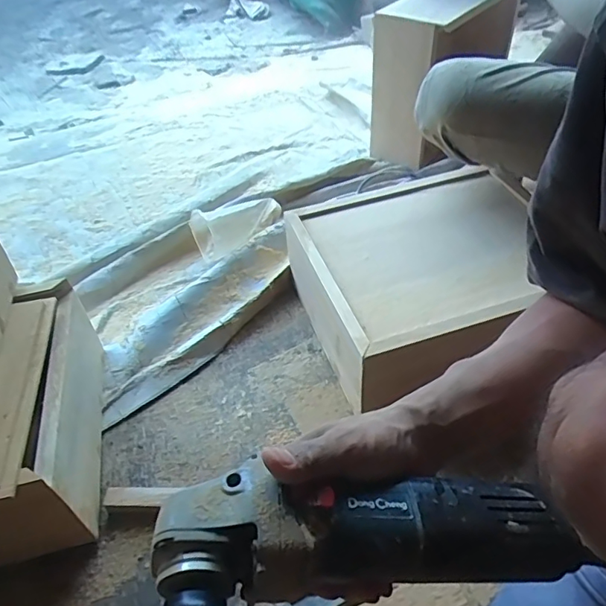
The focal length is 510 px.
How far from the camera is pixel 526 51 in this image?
155.7 centimetres

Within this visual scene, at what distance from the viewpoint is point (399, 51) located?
91.6cm

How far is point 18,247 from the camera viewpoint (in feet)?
3.276

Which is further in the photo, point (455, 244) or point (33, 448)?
point (455, 244)

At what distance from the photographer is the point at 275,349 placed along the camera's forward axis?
779 mm

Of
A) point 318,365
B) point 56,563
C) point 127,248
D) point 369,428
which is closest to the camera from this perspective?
point 369,428

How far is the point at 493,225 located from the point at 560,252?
1.185 feet

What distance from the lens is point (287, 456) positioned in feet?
0.923

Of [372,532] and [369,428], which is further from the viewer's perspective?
[369,428]

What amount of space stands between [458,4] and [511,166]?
449 millimetres

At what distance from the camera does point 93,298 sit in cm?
84.7

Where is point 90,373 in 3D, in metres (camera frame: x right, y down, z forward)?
(-0.295, 0.098, 0.705)

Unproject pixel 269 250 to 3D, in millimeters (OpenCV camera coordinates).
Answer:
(-59, -94, 910)

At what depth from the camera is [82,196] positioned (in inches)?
43.64

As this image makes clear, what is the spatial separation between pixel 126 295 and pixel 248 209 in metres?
0.263

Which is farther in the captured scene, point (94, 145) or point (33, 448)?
point (94, 145)

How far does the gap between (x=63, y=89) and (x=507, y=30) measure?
161.2 cm

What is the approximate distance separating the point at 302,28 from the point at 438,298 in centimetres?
181.7

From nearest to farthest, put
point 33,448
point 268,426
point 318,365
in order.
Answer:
1. point 33,448
2. point 268,426
3. point 318,365

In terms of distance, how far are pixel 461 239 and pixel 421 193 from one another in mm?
117

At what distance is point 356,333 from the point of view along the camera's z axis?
595mm

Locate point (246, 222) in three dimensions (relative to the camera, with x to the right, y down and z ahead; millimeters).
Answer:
(-105, -148, 931)

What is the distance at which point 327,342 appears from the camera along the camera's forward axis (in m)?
0.723
